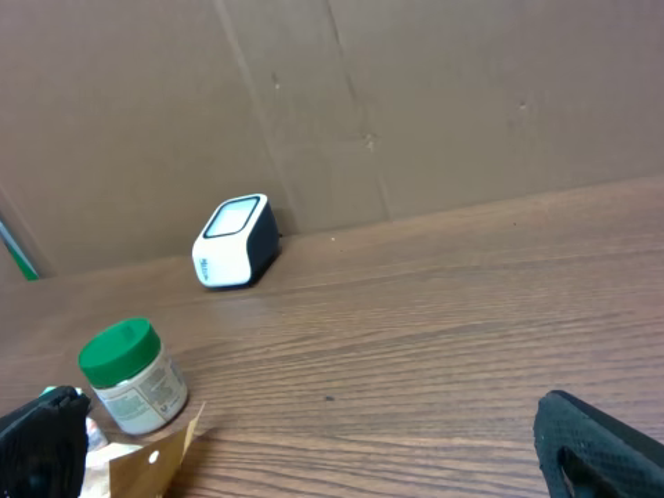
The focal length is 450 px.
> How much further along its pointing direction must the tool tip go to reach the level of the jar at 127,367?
Something like 22 centimeters.
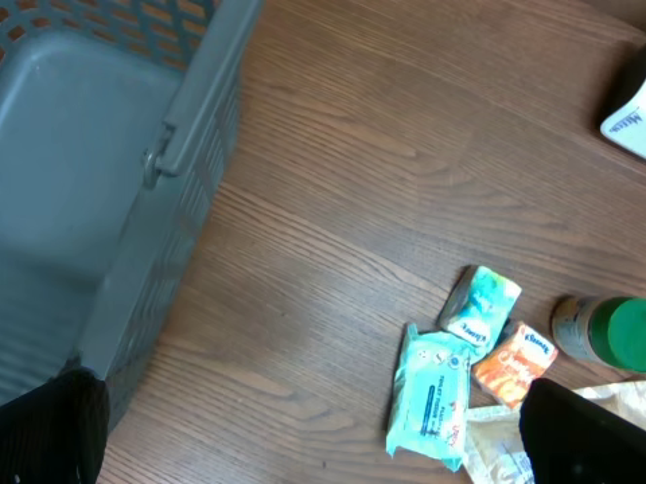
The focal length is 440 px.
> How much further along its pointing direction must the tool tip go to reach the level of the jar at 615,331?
Something like 24 centimeters.
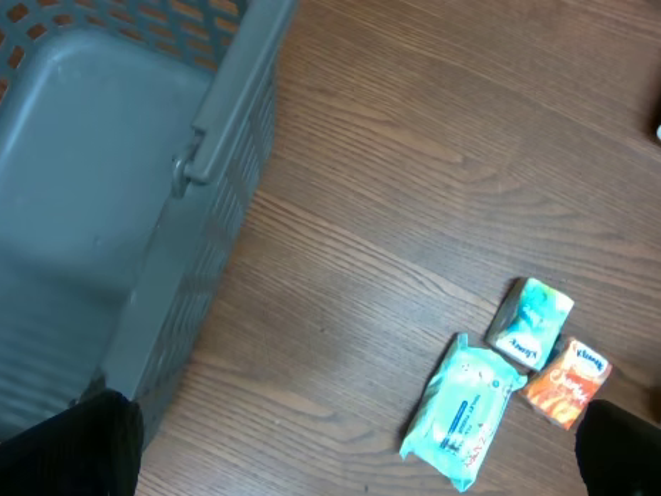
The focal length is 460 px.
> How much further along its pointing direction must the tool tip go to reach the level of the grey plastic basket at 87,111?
Something like 37 centimeters.
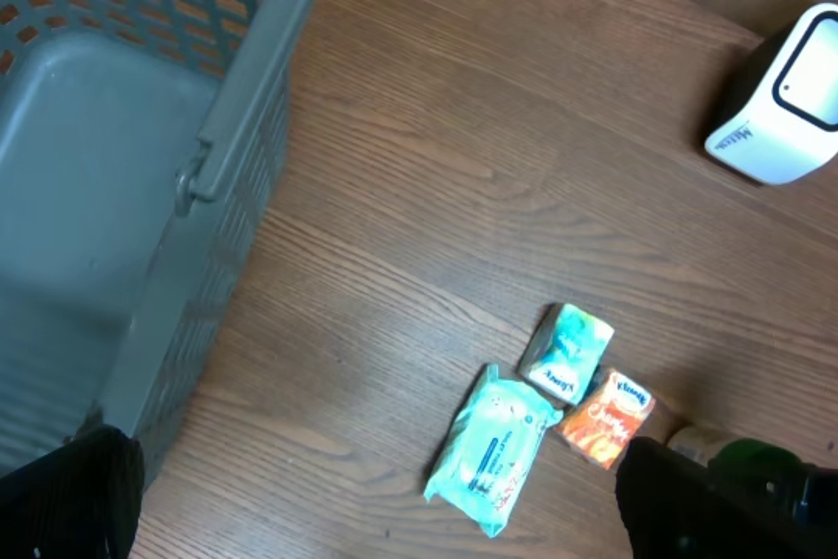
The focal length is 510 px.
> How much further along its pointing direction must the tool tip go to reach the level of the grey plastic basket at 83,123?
Something like 37 centimeters.
